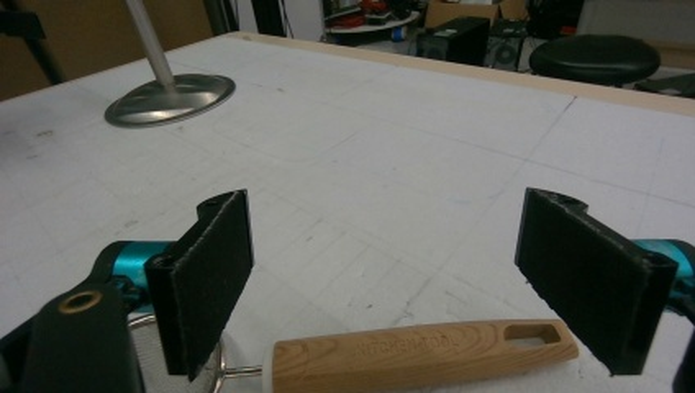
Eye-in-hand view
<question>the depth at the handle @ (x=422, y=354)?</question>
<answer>5.2 in.</answer>
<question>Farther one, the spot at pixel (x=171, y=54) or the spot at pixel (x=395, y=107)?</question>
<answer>The spot at pixel (x=171, y=54).</answer>
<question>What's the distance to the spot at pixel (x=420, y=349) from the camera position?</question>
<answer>5.3 in.</answer>
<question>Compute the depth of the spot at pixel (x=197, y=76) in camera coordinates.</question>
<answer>17.8 in.</answer>
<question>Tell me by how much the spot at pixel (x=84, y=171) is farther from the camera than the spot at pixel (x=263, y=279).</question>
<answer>4.6 in.</answer>
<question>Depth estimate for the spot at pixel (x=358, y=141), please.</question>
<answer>11.7 in.</answer>
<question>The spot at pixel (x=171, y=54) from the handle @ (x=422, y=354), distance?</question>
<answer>25.1 in.</answer>
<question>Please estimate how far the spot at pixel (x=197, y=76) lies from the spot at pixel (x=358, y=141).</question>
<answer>10.8 in.</answer>
